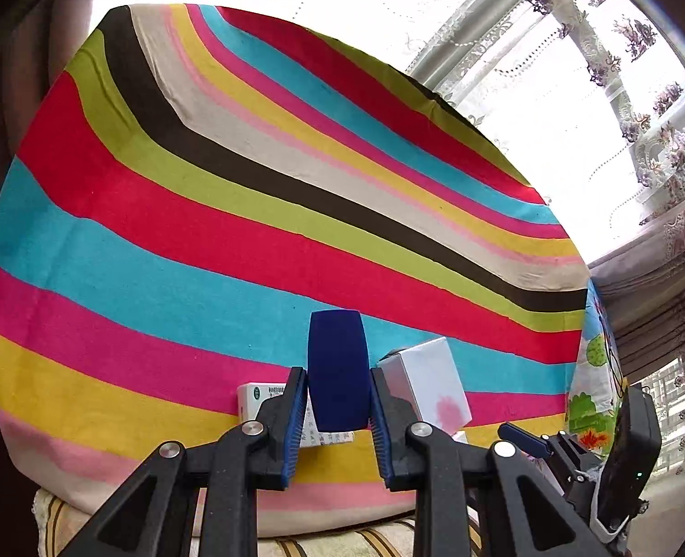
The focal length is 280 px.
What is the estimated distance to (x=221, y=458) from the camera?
5.7 cm

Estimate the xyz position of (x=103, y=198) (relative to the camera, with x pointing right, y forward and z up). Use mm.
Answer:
(-191, 158, 70)

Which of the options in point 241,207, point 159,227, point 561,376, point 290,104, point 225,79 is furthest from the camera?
point 561,376

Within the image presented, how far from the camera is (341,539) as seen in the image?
13.9 centimetres

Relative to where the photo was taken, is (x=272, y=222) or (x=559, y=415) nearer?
(x=272, y=222)

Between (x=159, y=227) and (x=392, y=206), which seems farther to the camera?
(x=392, y=206)

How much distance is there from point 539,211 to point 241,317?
0.687m

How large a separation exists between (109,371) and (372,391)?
16.6 centimetres

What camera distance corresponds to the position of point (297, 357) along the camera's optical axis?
0.212 m

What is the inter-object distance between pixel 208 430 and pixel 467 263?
418 mm

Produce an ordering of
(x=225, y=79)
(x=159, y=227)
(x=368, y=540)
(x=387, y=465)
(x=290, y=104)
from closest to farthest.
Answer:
(x=387, y=465)
(x=368, y=540)
(x=159, y=227)
(x=225, y=79)
(x=290, y=104)

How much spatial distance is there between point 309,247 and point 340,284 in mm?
47

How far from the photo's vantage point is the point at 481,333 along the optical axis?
35.2 cm

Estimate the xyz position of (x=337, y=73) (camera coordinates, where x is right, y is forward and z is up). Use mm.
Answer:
(-6, 395, 359)

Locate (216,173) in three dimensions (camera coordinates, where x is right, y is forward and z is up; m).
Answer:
(-0.128, 0.254, 0.110)

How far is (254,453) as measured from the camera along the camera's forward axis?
0.065 metres

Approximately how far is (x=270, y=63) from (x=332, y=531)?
0.570 meters

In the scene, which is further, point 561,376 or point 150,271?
point 561,376

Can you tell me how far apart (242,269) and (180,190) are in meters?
0.100

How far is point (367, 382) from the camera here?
10.1cm

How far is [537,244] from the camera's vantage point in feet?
1.710

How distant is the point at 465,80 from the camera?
44.1cm

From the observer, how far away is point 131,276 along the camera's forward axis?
0.539ft
